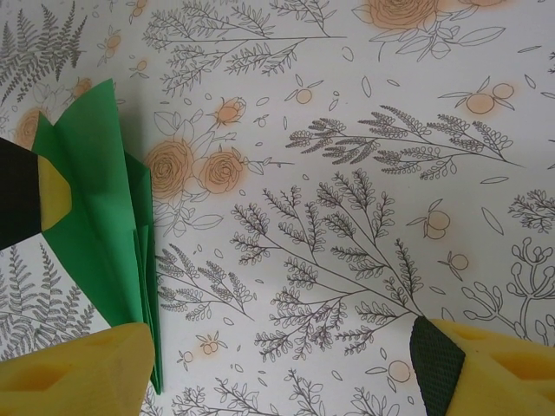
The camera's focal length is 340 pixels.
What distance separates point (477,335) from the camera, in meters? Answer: Around 0.078 m
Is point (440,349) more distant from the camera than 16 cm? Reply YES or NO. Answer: NO
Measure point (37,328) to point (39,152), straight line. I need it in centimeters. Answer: Around 11.7 cm
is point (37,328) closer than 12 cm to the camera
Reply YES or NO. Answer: NO
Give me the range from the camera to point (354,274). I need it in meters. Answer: Around 0.163 m
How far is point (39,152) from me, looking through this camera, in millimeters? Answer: Around 216 mm
